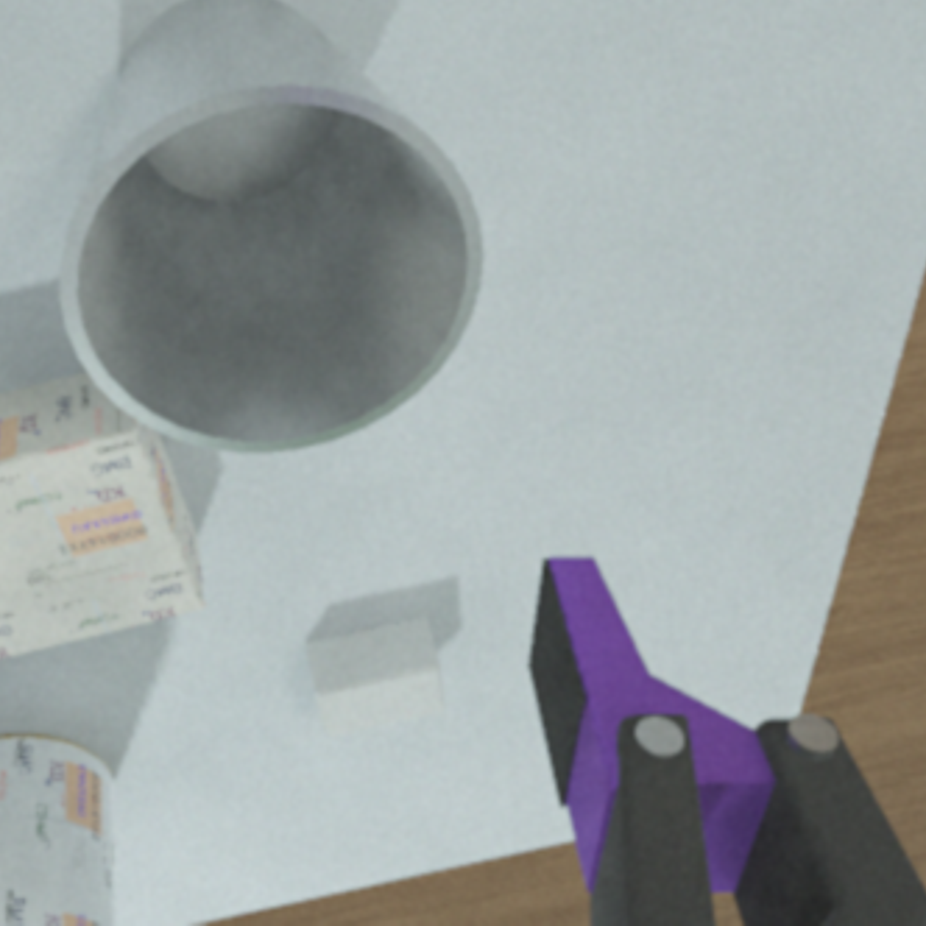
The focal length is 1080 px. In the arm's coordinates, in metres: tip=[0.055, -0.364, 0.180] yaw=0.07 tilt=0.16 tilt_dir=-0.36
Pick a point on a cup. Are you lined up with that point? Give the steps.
Cup: at (263, 235)
Spot straight below the gripper: (172, 110)
Offset right in the image ≈ 0.018 m
Offset up in the image ≈ -0.027 m
Image right, in the arm's axes = (cos(yaw), sin(yaw)) = (cos(0.07), sin(0.07)) = (0.998, 0.070)
Image up, in the arm's axes = (-sin(yaw), cos(yaw)) = (-0.070, 0.998)
Move = offset right × image right + offset up × image up = 0.018 × (0.998, 0.070) + (-0.027) × (-0.070, 0.998) = (0.020, -0.026) m
New position = tip + move = (0.055, -0.364) + (0.020, -0.026) = (0.075, -0.390) m
Distance to move = √(0.020² + (-0.026)²) = 0.033 m
Lined up (within 0.02 m)? 0.033 ≥ 0.02, so no
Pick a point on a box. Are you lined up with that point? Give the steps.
Box: at (9, 517)
Spot straight below the gripper: (172, 110)
Offset right in the image ≈ -0.056 m
Offset up in the image ≈ -0.100 m
Image right, in the arm's axes = (cos(yaw), sin(yaw)) = (cos(0.07), sin(0.07)) = (0.998, 0.070)
Image up, in the arm's axes = (-sin(yaw), cos(yaw)) = (-0.070, 0.998)
Move = offset right × image right + offset up × image up = -0.056 × (0.998, 0.070) + (-0.100) × (-0.070, 0.998) = (-0.049, -0.104) m
New position = tip + move = (0.055, -0.364) + (-0.049, -0.104) = (0.006, -0.468) m
Distance to move = √((-0.049)² + (-0.104)²) = 0.115 m
Lined up (within 0.02 m)? 0.115 ≥ 0.02, so no
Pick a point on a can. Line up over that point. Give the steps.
Can: at (15, 838)
Spot straight below the gripper: (172, 110)
Offset right in the image ≈ -0.080 m
Offset up in the image ≈ -0.236 m
Image right, in the arm's axes = (cos(yaw), sin(yaw)) = (cos(0.07), sin(0.07)) = (0.998, 0.070)
Image up, in the arm's axes = (-sin(yaw), cos(yaw)) = (-0.070, 0.998)
Move = offset right × image right + offset up × image up = -0.080 × (0.998, 0.070) + (-0.236) × (-0.070, 0.998) = (-0.063, -0.241) m
New position = tip + move = (0.055, -0.364) + (-0.063, -0.241) = (-0.008, -0.605) m
Distance to move = √((-0.063)² + (-0.241)²) = 0.249 m
Already lined up (within 0.02 m)? 0.249 ≥ 0.02, so no
